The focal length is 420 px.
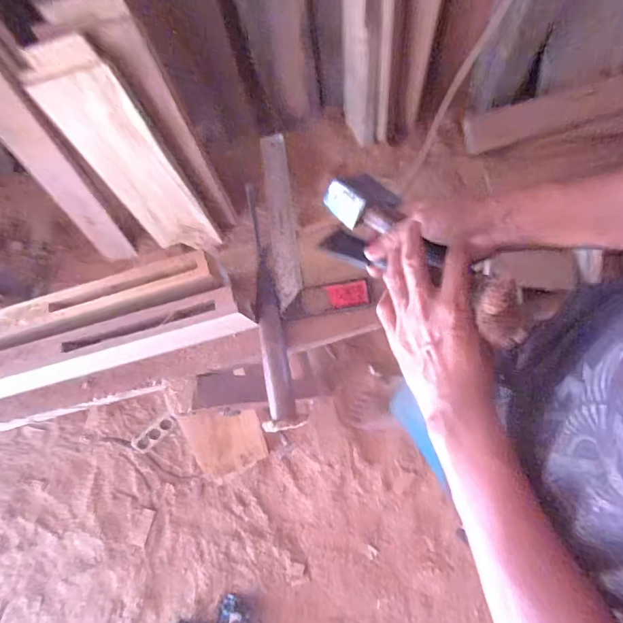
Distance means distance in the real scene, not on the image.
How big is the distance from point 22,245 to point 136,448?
672mm

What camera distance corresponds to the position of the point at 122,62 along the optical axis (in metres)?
0.852

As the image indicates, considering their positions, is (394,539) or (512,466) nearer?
(512,466)

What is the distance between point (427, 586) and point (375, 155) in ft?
4.184

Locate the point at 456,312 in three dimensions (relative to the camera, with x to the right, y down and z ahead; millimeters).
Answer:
(122, 1, 352)

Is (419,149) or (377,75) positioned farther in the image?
(419,149)

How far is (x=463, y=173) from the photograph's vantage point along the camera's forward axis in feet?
4.470

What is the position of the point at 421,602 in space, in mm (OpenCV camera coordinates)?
(300, 795, 1147)

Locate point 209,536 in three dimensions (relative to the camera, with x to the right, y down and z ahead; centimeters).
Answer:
(-29.6, 65.6, 122.1)

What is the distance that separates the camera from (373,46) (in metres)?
1.124

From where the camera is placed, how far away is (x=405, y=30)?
42.85 inches

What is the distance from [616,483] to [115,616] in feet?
4.519

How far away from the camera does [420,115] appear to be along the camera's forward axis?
1287 millimetres

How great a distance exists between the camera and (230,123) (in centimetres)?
125.7

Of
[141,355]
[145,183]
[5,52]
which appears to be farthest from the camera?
[145,183]

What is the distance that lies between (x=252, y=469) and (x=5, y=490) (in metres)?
0.724

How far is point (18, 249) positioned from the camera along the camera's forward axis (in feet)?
3.936

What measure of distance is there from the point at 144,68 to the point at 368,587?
1.402 meters

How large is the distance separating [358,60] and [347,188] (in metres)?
0.900

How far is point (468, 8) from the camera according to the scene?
102.9cm

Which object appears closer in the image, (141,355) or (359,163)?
(141,355)

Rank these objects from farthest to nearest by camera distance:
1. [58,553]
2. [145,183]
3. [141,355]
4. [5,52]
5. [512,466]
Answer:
[58,553] → [145,183] → [5,52] → [141,355] → [512,466]

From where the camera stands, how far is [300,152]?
4.280 feet
